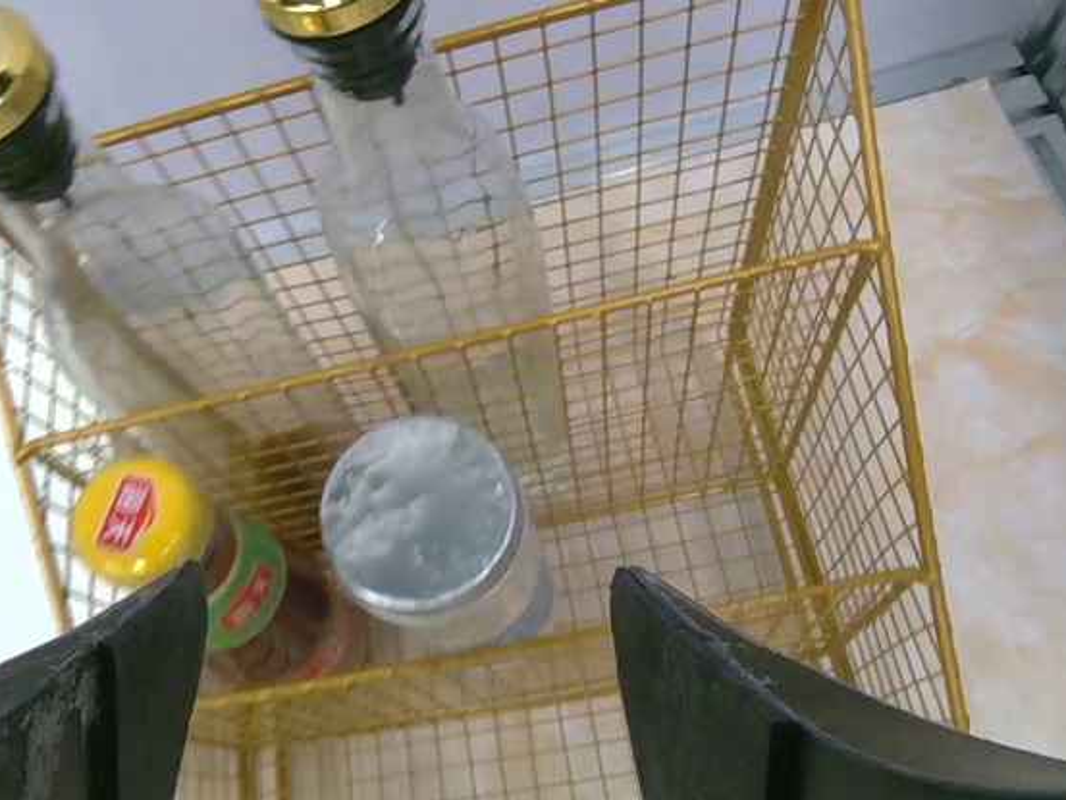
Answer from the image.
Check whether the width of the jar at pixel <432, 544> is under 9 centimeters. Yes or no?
Yes.
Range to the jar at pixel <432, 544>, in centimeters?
About 22.8 centimeters.
